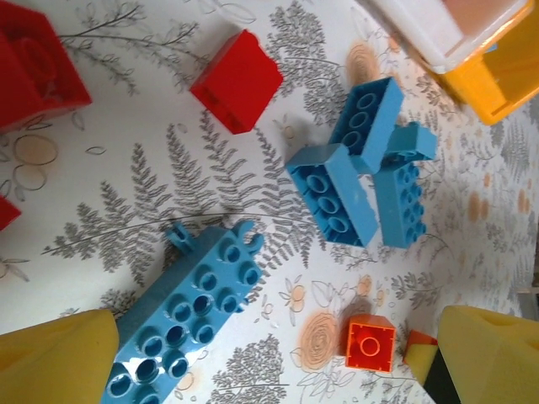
**Question:** Any idea how wide the long blue lego @ [369, 115] is (cm)?
**Answer:** 3.7

